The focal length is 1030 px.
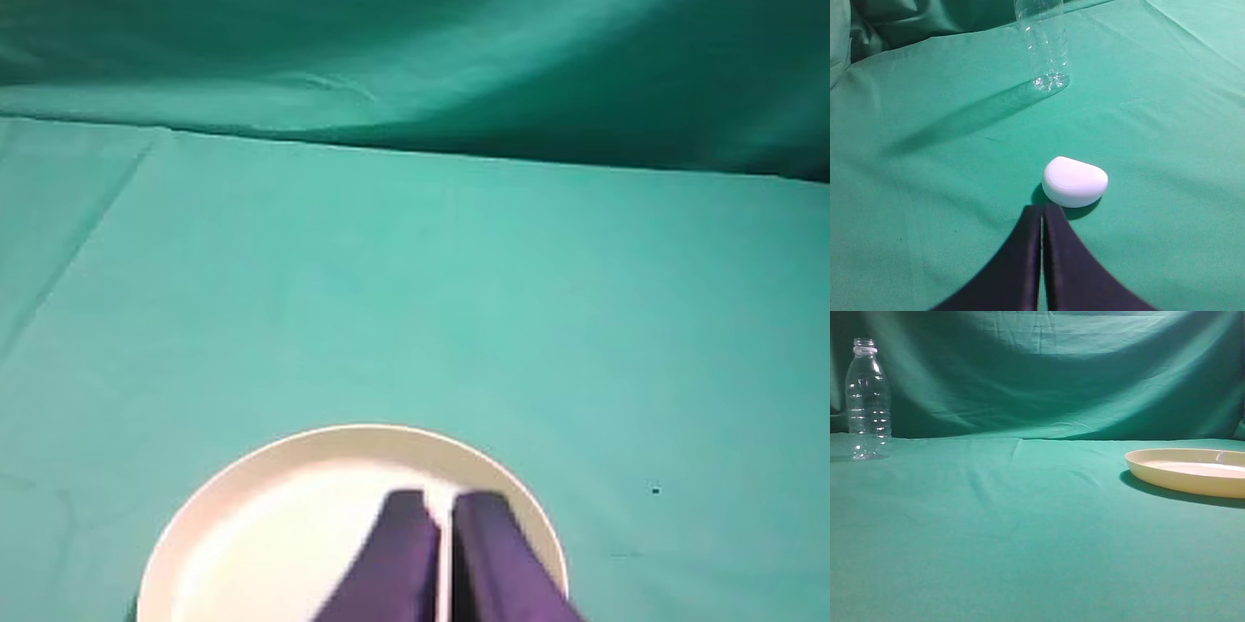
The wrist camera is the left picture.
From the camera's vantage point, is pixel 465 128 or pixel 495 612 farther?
pixel 465 128

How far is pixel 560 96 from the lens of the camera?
2.428 feet

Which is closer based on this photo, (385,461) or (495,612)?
(495,612)

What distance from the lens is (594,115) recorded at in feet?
2.447

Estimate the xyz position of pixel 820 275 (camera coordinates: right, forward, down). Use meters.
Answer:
(0.252, 0.639, -0.022)

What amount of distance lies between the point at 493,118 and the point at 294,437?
1.103ft

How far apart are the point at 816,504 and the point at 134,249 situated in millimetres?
443

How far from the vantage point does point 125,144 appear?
2.608ft

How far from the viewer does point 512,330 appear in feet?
2.007

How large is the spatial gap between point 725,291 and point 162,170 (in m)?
0.411

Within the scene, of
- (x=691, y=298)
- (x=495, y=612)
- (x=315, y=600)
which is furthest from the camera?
(x=691, y=298)

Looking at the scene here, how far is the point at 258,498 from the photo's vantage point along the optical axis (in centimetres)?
51.1

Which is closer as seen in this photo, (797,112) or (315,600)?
(315,600)

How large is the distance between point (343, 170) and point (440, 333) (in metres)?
0.200

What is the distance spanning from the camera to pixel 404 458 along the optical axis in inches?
20.81

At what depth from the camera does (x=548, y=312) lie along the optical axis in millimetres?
622

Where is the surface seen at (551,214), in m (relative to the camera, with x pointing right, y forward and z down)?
(0.094, 0.705, -0.067)

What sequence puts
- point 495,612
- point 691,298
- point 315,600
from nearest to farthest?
point 495,612 → point 315,600 → point 691,298

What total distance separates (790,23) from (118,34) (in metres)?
0.484

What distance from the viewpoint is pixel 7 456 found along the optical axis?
54.5 centimetres

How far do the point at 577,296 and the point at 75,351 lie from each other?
0.299 metres

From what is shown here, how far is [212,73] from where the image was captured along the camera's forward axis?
30.96 inches

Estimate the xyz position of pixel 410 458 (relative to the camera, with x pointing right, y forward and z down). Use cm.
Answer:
(-0.2, 52.8, 7.4)
